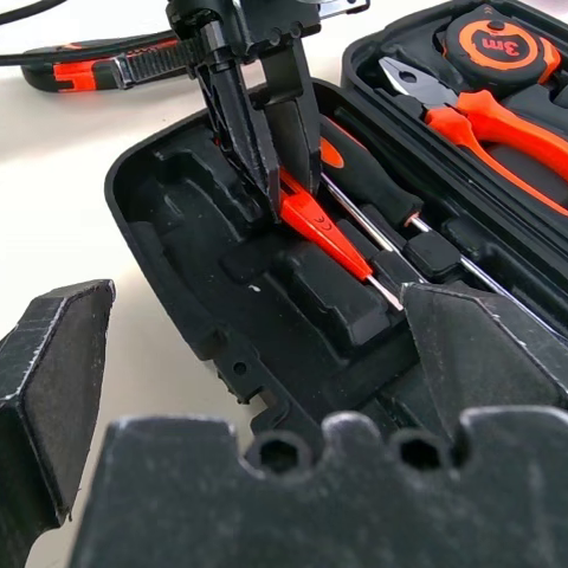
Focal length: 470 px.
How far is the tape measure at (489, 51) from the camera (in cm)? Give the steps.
Real span ≈ 6.2 cm
Endpoints: (449, 28), (542, 82)
Apparent span = √((542 − 449)² + (82 − 28)²) = 108 px
Depth = focal length × real span / apparent span = 470 × 6.2 / 108 = 27.0 cm
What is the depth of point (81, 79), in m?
0.285
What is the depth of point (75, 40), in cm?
32.0
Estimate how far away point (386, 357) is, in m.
0.186
